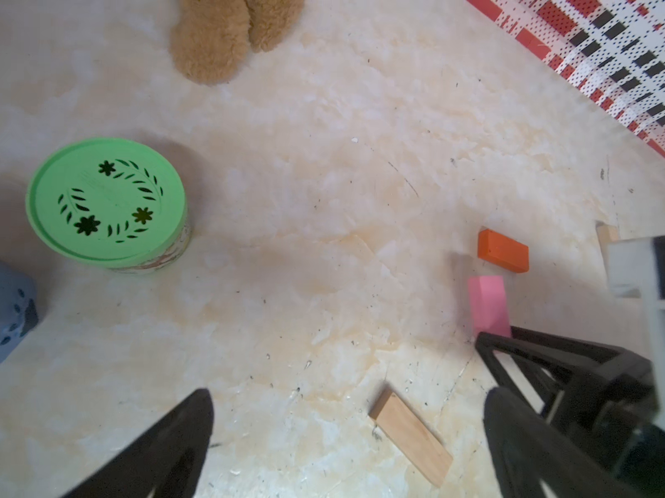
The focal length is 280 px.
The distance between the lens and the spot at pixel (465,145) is 33.5cm.
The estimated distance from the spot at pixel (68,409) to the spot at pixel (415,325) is 24.5cm.
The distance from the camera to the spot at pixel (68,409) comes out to 17.0cm.
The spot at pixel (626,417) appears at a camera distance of 13.3cm.
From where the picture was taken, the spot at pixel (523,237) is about 33.2cm away.
